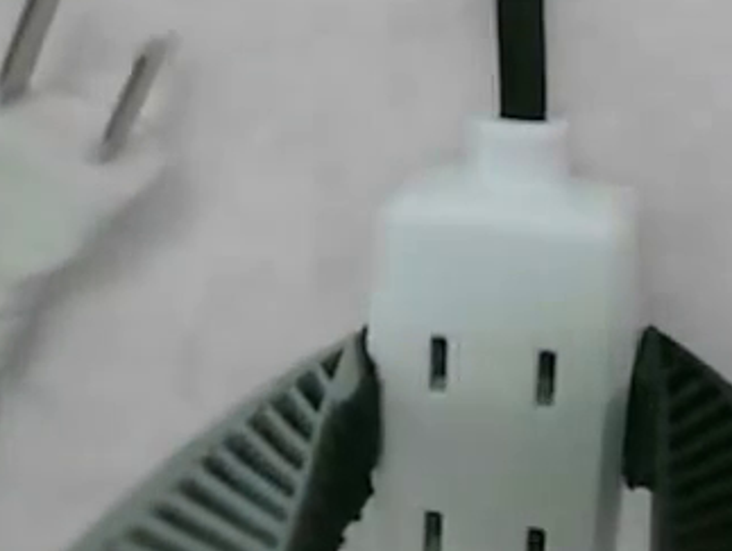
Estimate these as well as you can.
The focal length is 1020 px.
Distance (the outlet block at (492, 323), the spot at (694, 384)): 2.4 cm.
real distance the spot at (674, 175) to the spot at (134, 325): 7.2 cm.
camera depth of the outlet block at (492, 323): 11.4 cm.
